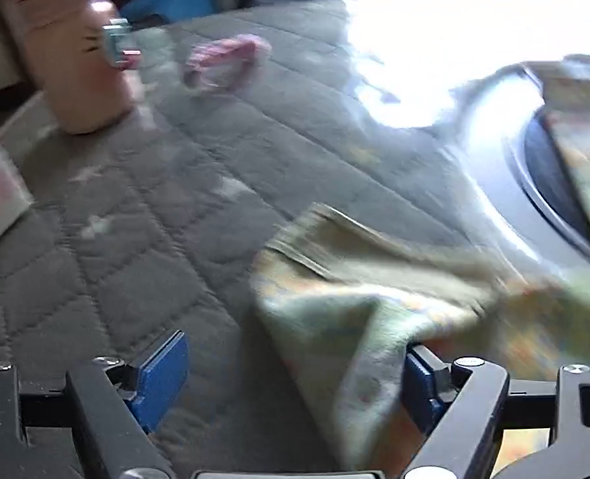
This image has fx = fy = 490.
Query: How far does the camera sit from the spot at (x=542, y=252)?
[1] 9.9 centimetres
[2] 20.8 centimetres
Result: 2
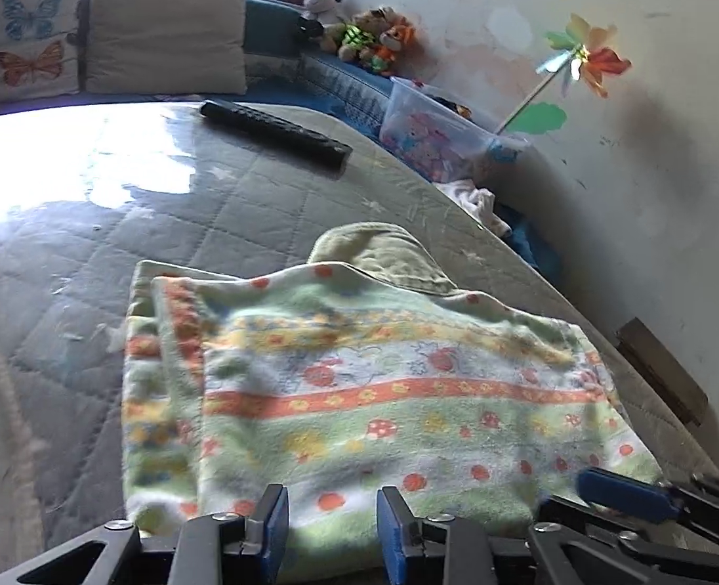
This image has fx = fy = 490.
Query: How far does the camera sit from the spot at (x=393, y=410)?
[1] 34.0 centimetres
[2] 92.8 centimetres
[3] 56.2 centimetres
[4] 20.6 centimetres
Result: 4
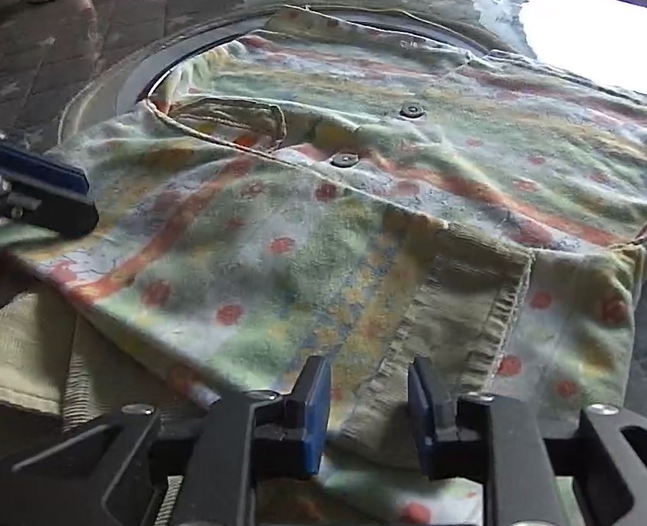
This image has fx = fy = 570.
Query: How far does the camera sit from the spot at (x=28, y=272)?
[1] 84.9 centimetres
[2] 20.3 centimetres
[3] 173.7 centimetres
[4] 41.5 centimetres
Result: 2
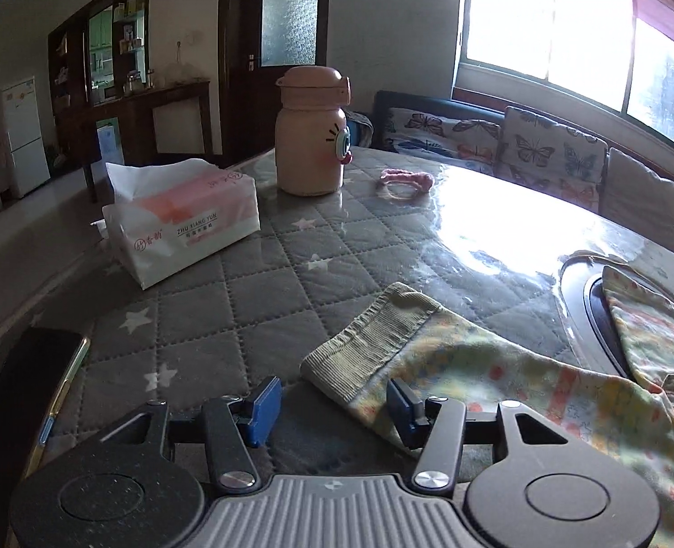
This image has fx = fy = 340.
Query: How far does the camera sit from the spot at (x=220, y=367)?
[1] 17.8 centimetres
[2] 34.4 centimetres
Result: 1
